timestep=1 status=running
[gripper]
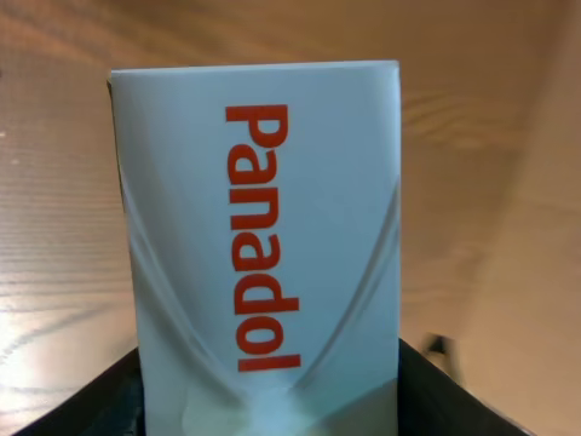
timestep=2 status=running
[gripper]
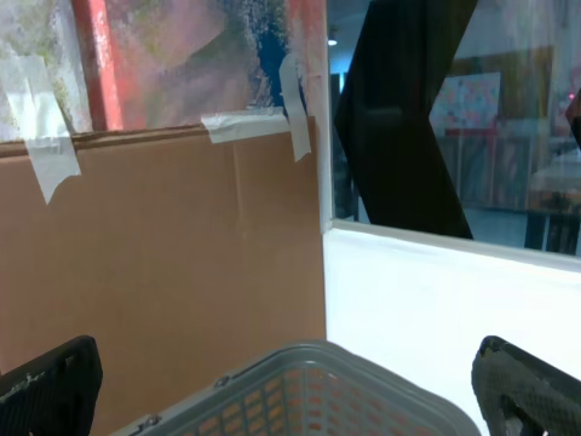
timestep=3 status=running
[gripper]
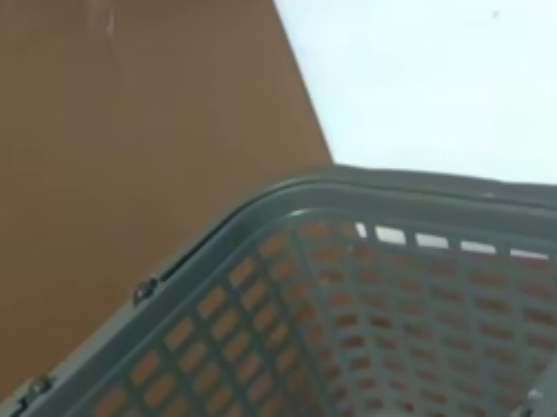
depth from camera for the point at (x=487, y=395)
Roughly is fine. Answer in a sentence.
From the viewpoint of this photo, the point at (x=487, y=395) is 559 mm away.
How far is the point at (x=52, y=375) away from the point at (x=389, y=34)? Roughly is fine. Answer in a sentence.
The point at (x=52, y=375) and the point at (x=389, y=34) are 484 mm apart.
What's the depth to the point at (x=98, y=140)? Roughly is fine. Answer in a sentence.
The point at (x=98, y=140) has a depth from the camera of 632 mm.
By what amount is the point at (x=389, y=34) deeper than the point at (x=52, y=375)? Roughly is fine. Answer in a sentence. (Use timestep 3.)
Compared with the point at (x=52, y=375), the point at (x=389, y=34) is farther from the lens by 288 mm.
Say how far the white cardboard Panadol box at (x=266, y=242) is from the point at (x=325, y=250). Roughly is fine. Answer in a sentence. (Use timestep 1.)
The 3D distance between the white cardboard Panadol box at (x=266, y=242) and the point at (x=325, y=250) comes to 10 mm.
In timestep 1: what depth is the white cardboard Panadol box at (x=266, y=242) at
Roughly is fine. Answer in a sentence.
The image puts the white cardboard Panadol box at (x=266, y=242) at a depth of 68 mm.
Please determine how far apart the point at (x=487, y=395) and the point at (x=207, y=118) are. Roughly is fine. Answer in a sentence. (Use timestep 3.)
The distance from the point at (x=487, y=395) to the point at (x=207, y=118) is 369 mm.
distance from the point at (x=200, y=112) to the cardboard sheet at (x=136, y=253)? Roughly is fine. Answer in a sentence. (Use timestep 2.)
As the crow flies, the point at (x=200, y=112) to the cardboard sheet at (x=136, y=253) is 231 mm.
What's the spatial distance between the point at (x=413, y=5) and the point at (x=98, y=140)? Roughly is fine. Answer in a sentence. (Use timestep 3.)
The estimated distance from the point at (x=98, y=140) to the point at (x=413, y=5) is 335 mm.
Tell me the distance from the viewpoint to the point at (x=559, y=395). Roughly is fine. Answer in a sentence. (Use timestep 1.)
The distance from the camera to the point at (x=559, y=395) comes out to 811 mm.
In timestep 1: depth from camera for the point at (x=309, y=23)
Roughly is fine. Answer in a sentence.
The point at (x=309, y=23) appears at a camera distance of 343 mm.
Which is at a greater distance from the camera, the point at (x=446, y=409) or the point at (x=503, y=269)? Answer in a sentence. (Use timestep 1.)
Of the point at (x=446, y=409) and the point at (x=503, y=269), the more distant from the viewpoint is the point at (x=503, y=269).
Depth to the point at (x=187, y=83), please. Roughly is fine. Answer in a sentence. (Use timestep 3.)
The depth of the point at (x=187, y=83) is 708 mm.
